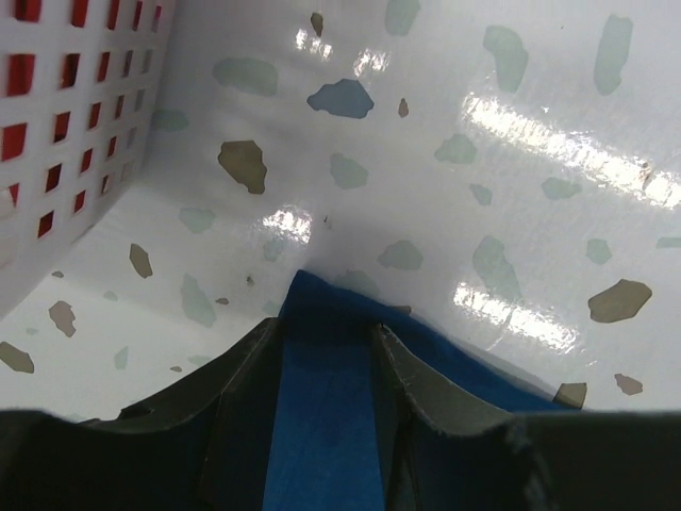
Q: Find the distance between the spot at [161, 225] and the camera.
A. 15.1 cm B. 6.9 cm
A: A
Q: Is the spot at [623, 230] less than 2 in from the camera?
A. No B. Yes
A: A
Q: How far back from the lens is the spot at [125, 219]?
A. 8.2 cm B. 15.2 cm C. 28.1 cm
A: B
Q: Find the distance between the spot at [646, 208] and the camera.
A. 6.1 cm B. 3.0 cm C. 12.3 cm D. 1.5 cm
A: C
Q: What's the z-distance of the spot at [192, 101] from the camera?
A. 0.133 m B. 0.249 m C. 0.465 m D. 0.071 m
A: A
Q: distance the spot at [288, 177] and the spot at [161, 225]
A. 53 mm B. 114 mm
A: A
